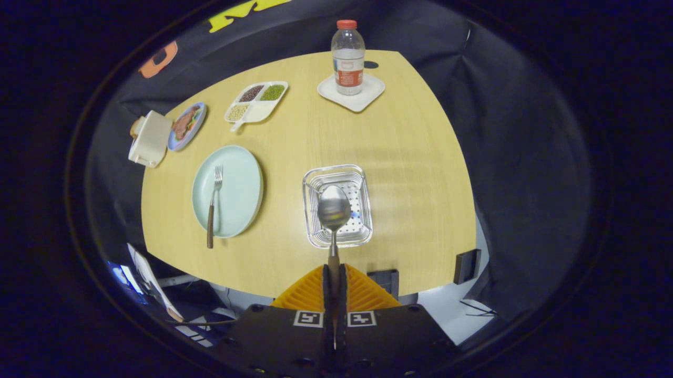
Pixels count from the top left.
Judging from the image, how far is the table at pixel (410, 157) from pixel (211, 245)?
A: 88.3 centimetres
B: 44.2 centimetres
C: 176.2 centimetres
B
What's the range from the camera to pixel (211, 245)?
A: 24.4 centimetres
B: 51.9 centimetres
C: 110.2 centimetres
A
How far off is pixel (303, 248) from whoever took this picture?
A: 28.2 centimetres
B: 57.4 centimetres
A
how far pixel (340, 160) from pixel (283, 284)
A: 107.9 centimetres
B: 56.5 centimetres
C: 15.5 centimetres
D: 29.6 centimetres
D
Check: pixel (465, 108) nearer than 32 centimetres to camera?
A: Yes
B: No
B
